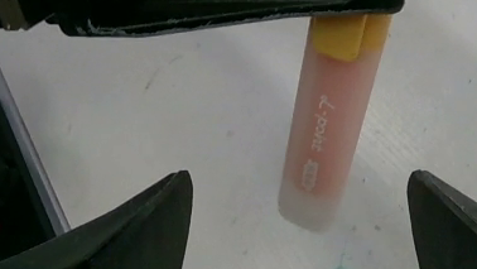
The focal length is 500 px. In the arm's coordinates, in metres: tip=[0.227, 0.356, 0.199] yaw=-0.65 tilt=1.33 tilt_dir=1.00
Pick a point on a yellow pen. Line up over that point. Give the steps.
Yellow pen: at (345, 43)
Where the gripper would land: (316, 179)
Gap right in the image: about 0.019 m
Gap up in the image: about 0.026 m
Image right, in the arm's axes = (cos(yaw), sin(yaw)) = (cos(-0.65), sin(-0.65)) = (0.796, -0.605)
Image up, in the arm's axes = (-sin(yaw), cos(yaw)) = (0.605, 0.796)
Move = gap right * image right + gap up * image up = 0.019 * (0.796, -0.605) + 0.026 * (0.605, 0.796) = (0.031, 0.009) m
New position = tip + move = (0.227, 0.356) + (0.031, 0.009) = (0.258, 0.365) m
Length of the move = sqrt(0.031^2 + 0.009^2) = 0.032 m
Lined up already (within 0.02 m)? 0.032 >= 0.02, so no
